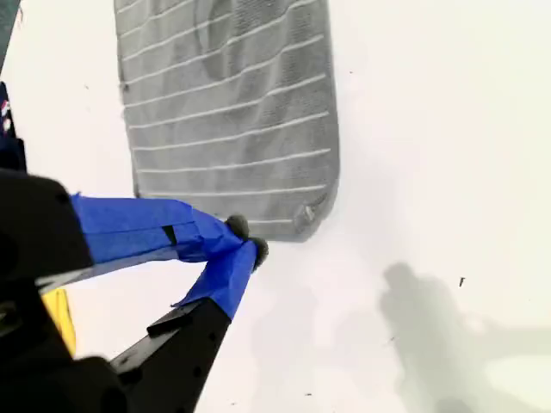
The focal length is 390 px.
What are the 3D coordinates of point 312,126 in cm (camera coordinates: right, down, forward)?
(2.2, -5.2, 25.4)

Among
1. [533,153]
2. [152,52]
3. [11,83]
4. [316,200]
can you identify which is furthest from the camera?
[11,83]

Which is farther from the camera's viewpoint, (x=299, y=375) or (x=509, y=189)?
(x=299, y=375)

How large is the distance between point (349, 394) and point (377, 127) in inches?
6.80

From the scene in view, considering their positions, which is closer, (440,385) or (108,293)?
(440,385)

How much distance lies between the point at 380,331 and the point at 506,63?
162 mm

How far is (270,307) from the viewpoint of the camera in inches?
11.61

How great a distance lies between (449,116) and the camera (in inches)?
8.01

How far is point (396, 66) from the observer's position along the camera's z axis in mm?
218

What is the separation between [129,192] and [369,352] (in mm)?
287

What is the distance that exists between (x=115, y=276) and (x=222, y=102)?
0.241 metres

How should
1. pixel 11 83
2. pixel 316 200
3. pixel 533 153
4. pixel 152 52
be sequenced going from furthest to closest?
pixel 11 83 > pixel 152 52 > pixel 316 200 > pixel 533 153

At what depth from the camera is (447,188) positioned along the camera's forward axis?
20.8 centimetres

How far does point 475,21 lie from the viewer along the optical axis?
19.2 cm

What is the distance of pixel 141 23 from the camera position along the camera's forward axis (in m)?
0.365

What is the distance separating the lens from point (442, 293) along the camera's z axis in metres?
0.214

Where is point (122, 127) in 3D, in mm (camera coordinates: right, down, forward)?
(-160, -80, 401)

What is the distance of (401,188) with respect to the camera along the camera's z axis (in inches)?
8.79

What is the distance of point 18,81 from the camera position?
1.833ft

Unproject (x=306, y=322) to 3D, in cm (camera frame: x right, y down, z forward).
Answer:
(2.0, 8.2, 27.4)

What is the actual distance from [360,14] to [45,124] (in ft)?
1.497

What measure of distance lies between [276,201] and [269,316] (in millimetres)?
89

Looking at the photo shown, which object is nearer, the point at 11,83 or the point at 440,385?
the point at 440,385
